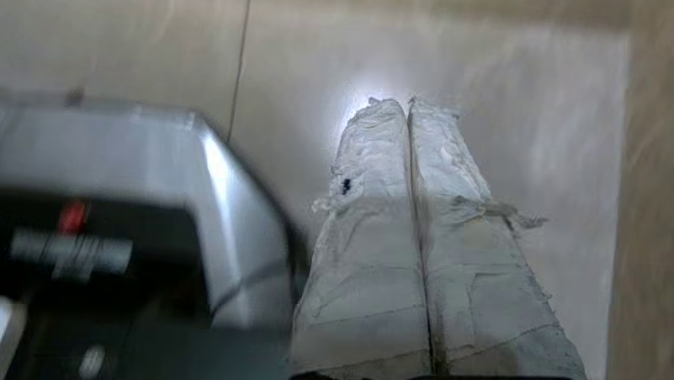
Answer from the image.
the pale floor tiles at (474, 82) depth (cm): 78.1
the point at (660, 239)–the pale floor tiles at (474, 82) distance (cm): 32.4
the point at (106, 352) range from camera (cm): 33.1
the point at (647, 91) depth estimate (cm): 69.7
